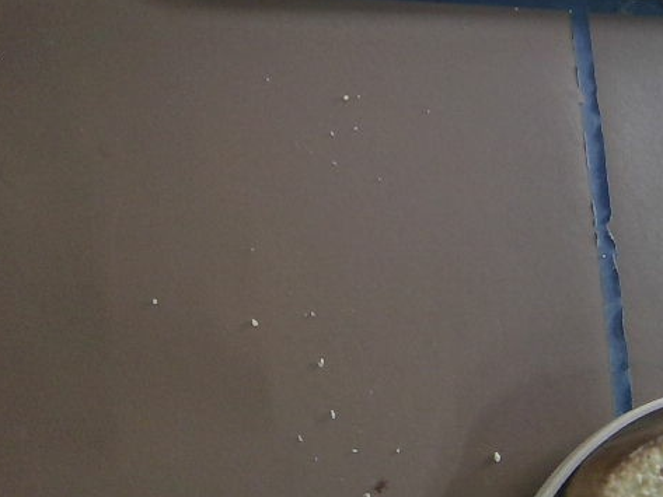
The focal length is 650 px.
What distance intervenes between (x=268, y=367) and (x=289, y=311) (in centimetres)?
2.1

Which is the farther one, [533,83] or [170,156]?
[533,83]

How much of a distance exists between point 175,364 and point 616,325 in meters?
0.18

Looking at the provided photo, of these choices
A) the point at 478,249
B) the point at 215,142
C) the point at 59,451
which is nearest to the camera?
the point at 59,451

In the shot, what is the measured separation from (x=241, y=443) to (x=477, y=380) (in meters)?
0.09

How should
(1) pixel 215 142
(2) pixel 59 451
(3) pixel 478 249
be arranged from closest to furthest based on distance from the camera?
(2) pixel 59 451 → (1) pixel 215 142 → (3) pixel 478 249

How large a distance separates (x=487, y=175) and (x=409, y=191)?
3.5 centimetres

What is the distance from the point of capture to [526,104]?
0.27 metres

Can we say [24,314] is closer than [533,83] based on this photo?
Yes

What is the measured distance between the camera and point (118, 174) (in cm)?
22.8

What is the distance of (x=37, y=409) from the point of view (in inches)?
8.49

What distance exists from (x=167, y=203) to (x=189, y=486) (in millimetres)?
97

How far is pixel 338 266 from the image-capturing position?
24.5 centimetres

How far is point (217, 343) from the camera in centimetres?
23.1

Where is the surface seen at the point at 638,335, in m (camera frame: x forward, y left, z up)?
(0.275, -0.133, -0.038)

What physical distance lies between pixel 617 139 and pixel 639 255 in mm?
53

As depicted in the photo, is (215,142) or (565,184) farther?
(565,184)

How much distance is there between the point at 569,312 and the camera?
0.879 ft

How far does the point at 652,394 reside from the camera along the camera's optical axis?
27.4 cm

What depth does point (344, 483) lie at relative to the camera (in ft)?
0.78

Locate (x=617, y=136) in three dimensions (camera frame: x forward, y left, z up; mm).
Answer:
(282, -127, 50)

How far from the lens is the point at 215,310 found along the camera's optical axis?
9.13 inches

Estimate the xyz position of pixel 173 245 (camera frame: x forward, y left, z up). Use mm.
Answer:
(230, 55, 1)
